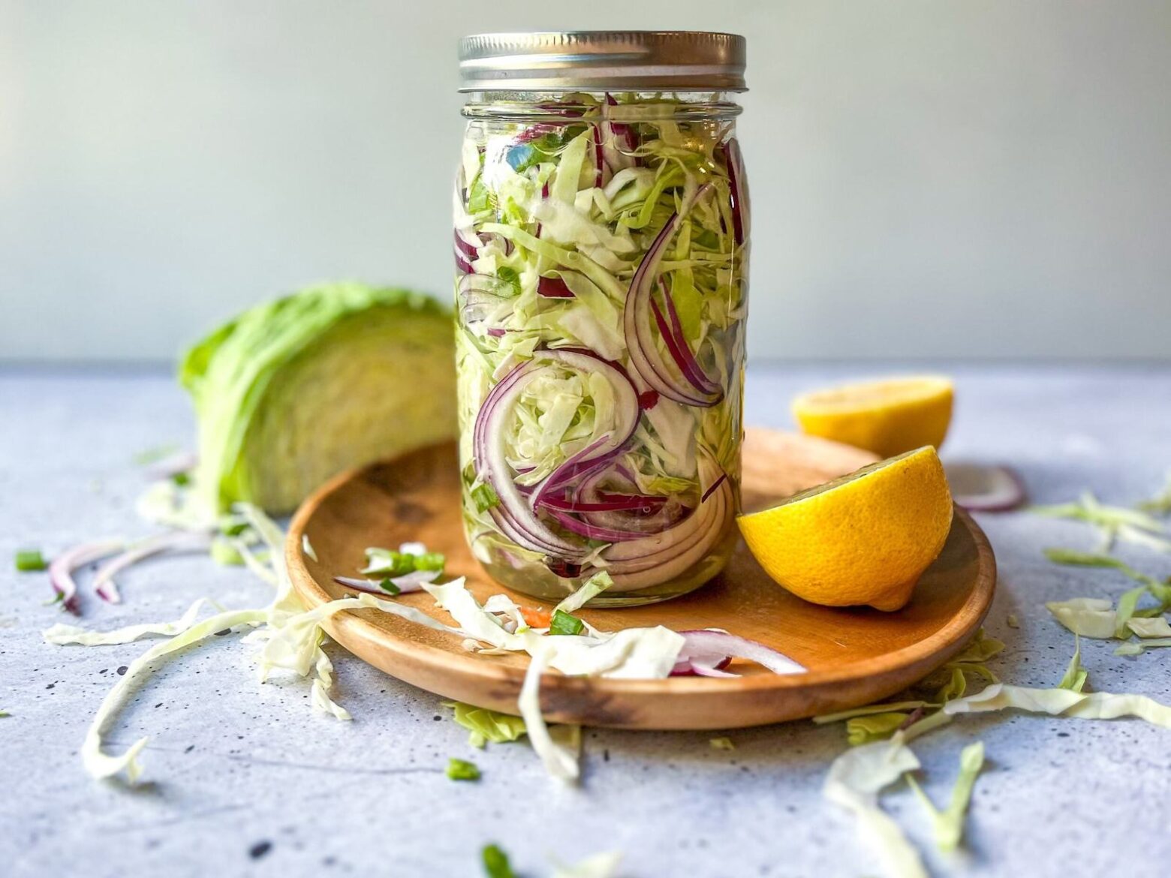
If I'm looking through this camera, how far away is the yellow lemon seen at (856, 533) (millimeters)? Depth: 524 millimeters.
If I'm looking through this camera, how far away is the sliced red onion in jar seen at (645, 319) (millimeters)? Depth: 523 millimeters.
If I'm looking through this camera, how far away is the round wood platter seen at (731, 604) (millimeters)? Depth: 566 millimeters.
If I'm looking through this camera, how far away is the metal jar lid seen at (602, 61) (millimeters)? Depth: 502 millimeters.
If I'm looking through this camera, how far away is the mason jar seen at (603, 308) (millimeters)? Depth: 520 millimeters.
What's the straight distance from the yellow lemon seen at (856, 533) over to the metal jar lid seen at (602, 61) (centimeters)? Straight line: 15.9 centimeters.
